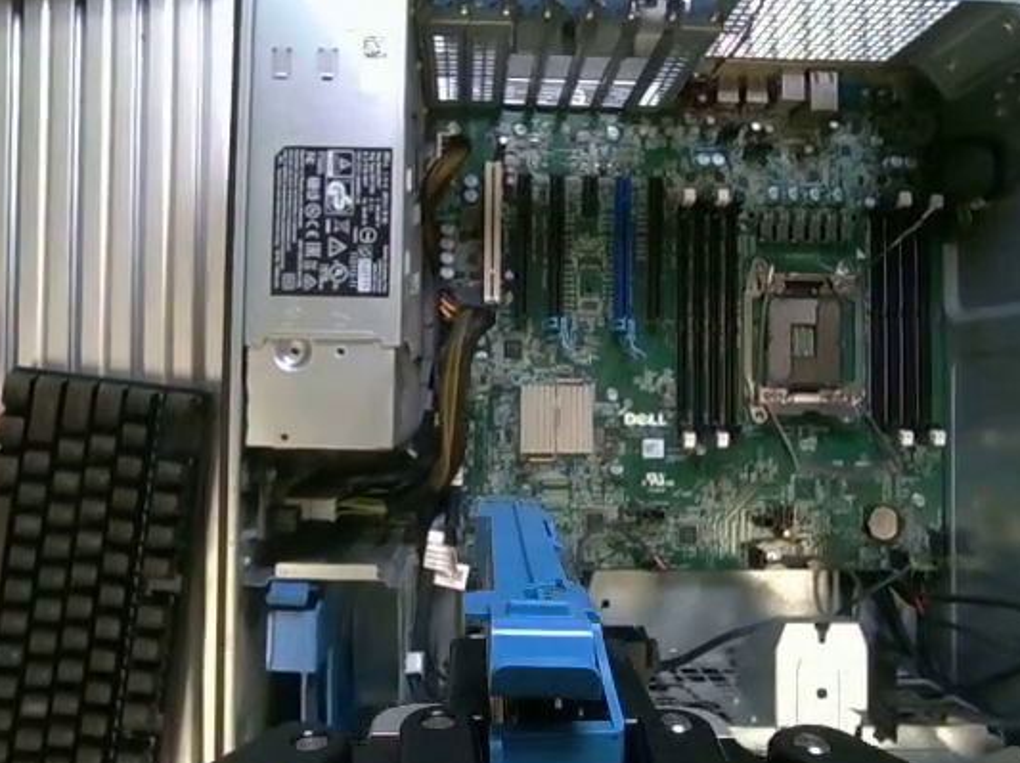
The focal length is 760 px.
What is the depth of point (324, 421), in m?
0.321
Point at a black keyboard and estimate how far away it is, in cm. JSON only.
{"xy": [100, 469], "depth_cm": 45.0}
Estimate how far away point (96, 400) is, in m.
0.456
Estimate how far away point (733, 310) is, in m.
0.473
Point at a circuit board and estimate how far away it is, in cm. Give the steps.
Location: (707, 373)
Edge pixels: (681, 109), (706, 567)
Apparent size = √((706 − 681)² + (567 − 109)²) = 459 px
Real size ≈ 29.1 cm
Distance from the camera = focal length × real size / apparent size = 760 × 29.1 / 459 = 48.2 cm
